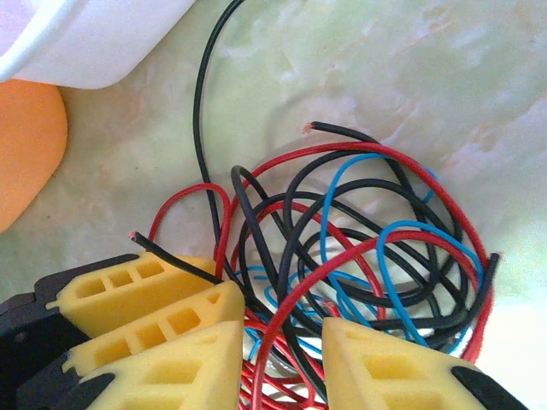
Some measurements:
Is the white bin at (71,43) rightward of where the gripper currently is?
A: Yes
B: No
B: No

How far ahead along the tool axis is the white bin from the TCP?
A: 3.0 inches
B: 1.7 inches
A: 3.0 inches

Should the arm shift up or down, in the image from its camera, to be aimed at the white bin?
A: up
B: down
A: up

